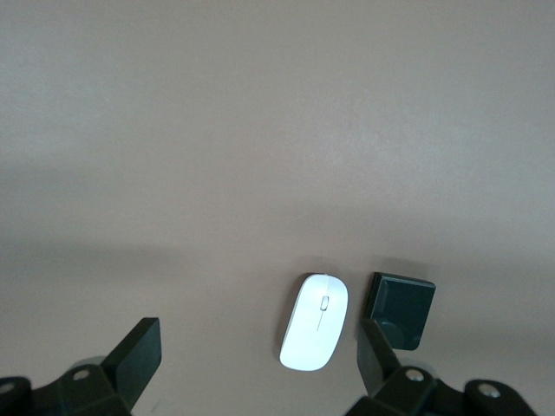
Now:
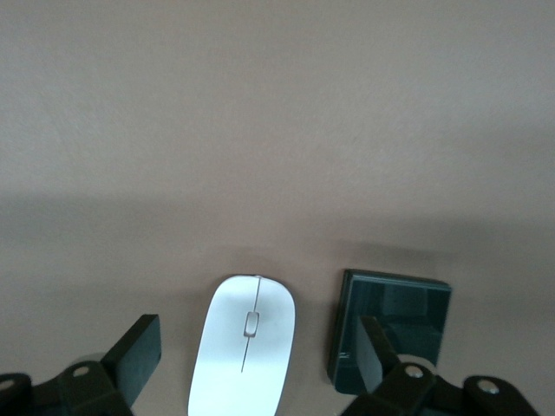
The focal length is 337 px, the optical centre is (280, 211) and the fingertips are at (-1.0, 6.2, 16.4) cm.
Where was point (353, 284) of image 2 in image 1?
[381, 281]
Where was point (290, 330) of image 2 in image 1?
[344, 307]
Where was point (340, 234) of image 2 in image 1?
[375, 250]
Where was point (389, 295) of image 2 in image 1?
[400, 290]
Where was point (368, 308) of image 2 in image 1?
[387, 296]
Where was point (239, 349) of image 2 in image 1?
[316, 318]
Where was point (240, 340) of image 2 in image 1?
[317, 313]
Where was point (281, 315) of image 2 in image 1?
[340, 298]
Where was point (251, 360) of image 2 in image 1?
[323, 324]
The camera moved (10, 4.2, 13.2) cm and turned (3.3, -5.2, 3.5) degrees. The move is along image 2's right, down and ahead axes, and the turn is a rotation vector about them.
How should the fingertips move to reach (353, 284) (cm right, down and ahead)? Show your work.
Same point in image 1: (381, 281)
Lens distortion: small
Without the rotation = (381, 281) rotated by (-3.3, 5.2, -3.5) degrees = (422, 297)
Parallax in x = 422 - 353 = 69 px
Pixels from centre = 422 - 280 = 142 px
Depth = (focal length × move right - pixels from centre × move ahead) / parallax = (337 × 10 - 142 × 13.2) / 69 = (3370 - 1874.4) / 69 = 1495.6 / 69 = 21.7 cm
Right of the camera = (x - centre x) × depth / focal length = (353 - 280) × 21.7 / 337 = 4.7 cm
Down from the camera = (y - centre y) × depth / focal length = (284 - 211) × 21.7 / 337 = 4.7 cm
From the fingertips = (right, down, depth) - fingertips = (4.7, 4.7, 21.7) - (-1.0, 6.2, 16.4) = (5.7, -1.5, 5.3) cm
Is that point where the fingertips would close? no
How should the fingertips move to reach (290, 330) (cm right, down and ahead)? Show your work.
Same point in image 1: (344, 307)
Lens distortion: small
Without the rotation = (344, 307) rotated by (-3.3, 5.2, -3.5) degrees = (384, 326)
Parallax in x = 384 - 290 = 94 px
Pixels from centre = 384 - 280 = 104 px
Depth = (focal length × move right - pixels from centre × move ahead) / parallax = (337 × 10 - 104 × 13.2) / 94 = (3370 - 1372.8) / 94 = 1997.2 / 94 = 21.2 cm
Right of the camera = (x - centre x) × depth / focal length = (290 - 280) × 21.2 / 337 = 0.6 cm
Down from the camera = (y - centre y) × depth / focal length = (330 - 211) × 21.2 / 337 = 7.5 cm
From the fingertips = (right, down, depth) - fingertips = (0.6, 7.5, 21.2) - (-1.0, 6.2, 16.4) = (1.6, 1.3, 4.8) cm
Is that point where the fingertips would close? no
